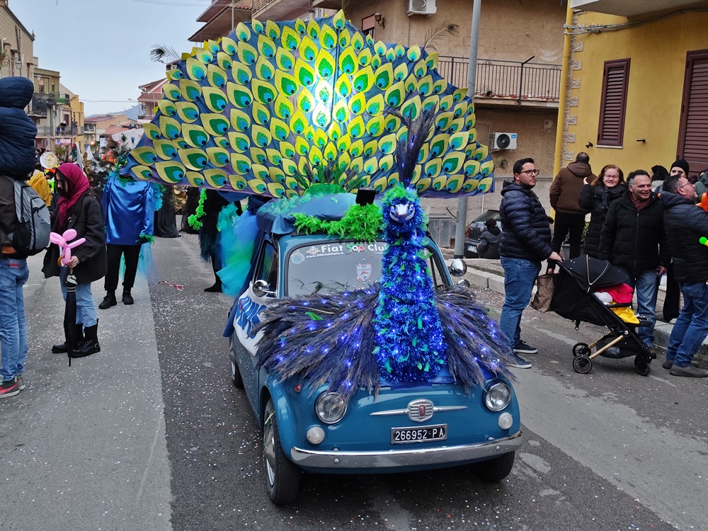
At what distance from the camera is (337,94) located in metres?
6.97

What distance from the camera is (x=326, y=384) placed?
389cm

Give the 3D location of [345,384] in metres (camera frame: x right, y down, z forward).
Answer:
(-0.05, 0.68, 3.88)

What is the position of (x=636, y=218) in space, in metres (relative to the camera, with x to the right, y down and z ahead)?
(3.07, -0.51, 7.41)

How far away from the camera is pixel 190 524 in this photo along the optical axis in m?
3.99

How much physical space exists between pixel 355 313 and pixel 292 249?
39.3 inches

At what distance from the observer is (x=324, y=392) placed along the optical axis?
3.86m

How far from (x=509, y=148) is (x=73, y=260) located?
20051 millimetres

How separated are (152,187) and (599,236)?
20.4 ft

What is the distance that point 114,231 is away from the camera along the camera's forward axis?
9.68 m

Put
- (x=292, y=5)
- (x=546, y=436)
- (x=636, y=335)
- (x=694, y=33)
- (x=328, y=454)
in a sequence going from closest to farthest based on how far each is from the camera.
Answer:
(x=328, y=454), (x=546, y=436), (x=636, y=335), (x=694, y=33), (x=292, y=5)

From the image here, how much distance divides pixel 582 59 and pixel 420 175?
9566 mm

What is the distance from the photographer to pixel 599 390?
6.55m

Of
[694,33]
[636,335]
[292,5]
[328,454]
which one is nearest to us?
[328,454]

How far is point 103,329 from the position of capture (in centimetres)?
862

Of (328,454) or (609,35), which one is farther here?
(609,35)

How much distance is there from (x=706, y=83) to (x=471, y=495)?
10.4 m

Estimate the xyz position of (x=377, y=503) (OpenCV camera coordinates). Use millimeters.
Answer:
(149, 1494, 4285)

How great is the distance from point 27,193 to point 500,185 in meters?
20.4

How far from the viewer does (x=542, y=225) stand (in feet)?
24.0

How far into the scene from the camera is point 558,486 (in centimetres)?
452

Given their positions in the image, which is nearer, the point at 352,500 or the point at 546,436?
the point at 352,500

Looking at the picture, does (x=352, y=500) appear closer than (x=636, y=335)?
Yes
